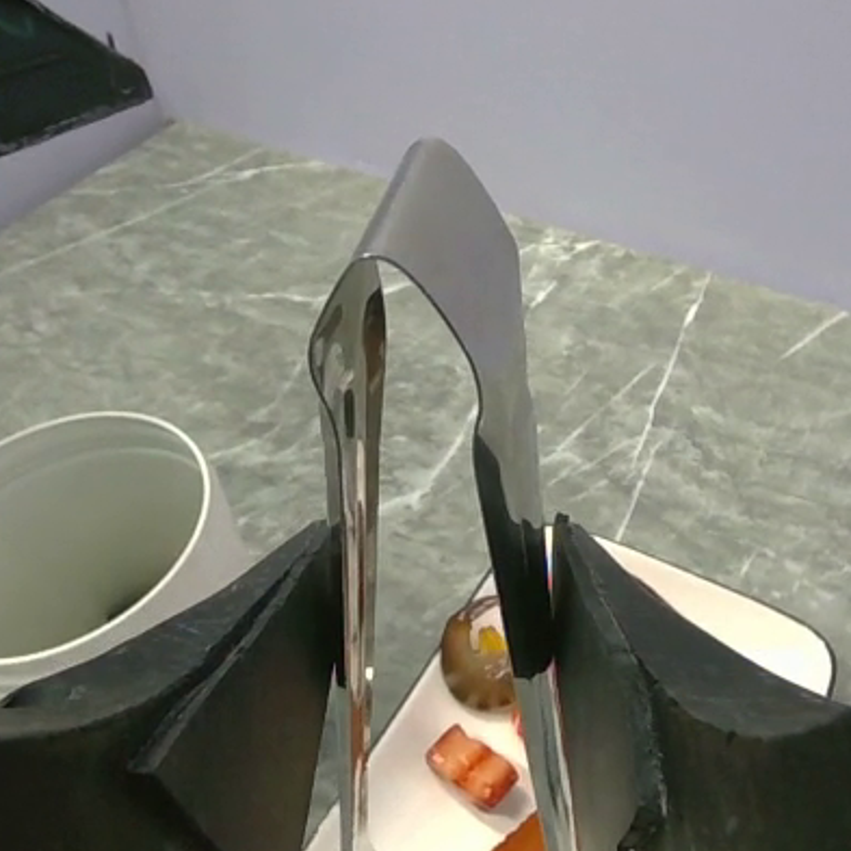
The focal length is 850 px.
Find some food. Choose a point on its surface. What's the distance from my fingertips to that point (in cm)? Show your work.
Where the fingertips would meet: pixel (442, 542), depth ~ 14.9 cm
Food: pixel (464, 761), depth ~ 34.0 cm
Ahead = object depth - fingertip depth = 34.0 - 14.9 = 19.1 cm
Right of the fingertips ~ 0.2 cm
Down from the fingertips ~ 11.1 cm
Straight-line distance = sqrt(ahead**2 + right**2 + down**2) = sqrt(19.1**2 + 0.2**2 + 11.1**2) = 22.1 cm
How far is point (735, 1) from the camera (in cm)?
47.2
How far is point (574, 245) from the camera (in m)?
0.618
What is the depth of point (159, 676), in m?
0.082
